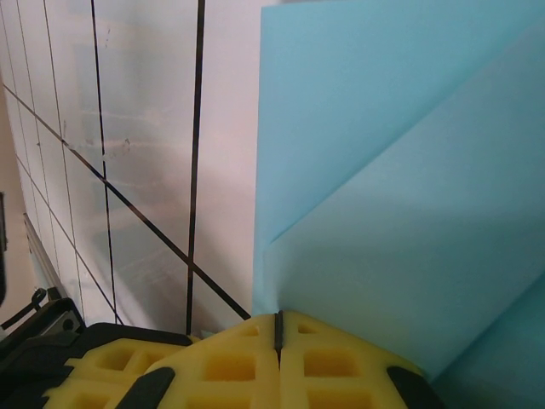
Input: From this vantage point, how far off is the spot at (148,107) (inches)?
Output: 5.4 in.
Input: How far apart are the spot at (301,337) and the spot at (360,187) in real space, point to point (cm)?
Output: 3.5 cm.
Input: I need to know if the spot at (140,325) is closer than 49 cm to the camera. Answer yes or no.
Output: Yes.
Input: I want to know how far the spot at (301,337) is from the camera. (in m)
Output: 0.074 m.
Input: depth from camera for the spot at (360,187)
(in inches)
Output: 2.7 in.
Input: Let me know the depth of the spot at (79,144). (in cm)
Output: 22.6 cm.
